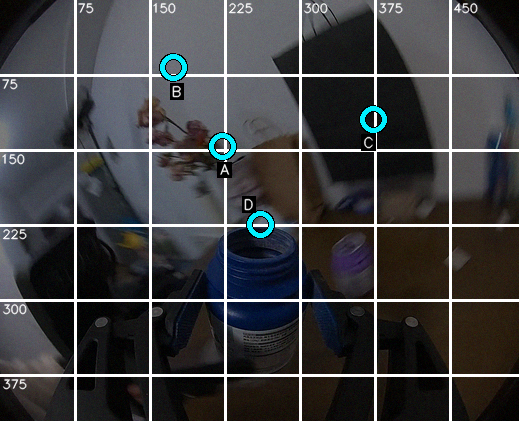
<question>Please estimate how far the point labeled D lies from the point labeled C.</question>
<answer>Approximately 0.395 m.</answer>
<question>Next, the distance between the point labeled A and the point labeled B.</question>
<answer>Approximately 0.434 m.</answer>
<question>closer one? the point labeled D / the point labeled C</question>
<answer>The point labeled C.</answer>
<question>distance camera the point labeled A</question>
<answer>Approximately 0.720 m.</answer>
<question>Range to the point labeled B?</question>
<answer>Approximately 0.591 m.</answer>
